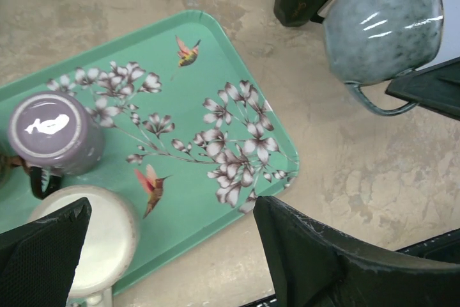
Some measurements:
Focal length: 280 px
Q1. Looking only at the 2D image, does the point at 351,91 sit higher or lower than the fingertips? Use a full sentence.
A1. In the 2D image, the point at 351,91 appears higher than the fingertips.

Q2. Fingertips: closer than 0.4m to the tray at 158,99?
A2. yep

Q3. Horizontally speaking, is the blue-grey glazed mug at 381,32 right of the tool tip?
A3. yep

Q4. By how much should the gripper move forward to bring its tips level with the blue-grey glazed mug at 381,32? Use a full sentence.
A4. Ignoring sideways offset, the blue-grey glazed mug at 381,32 is ahead of the fingertips along the gripper's pointing direction by 160mm.

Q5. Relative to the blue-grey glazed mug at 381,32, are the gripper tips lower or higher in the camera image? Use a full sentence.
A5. The gripper tips are lower in the camera image.

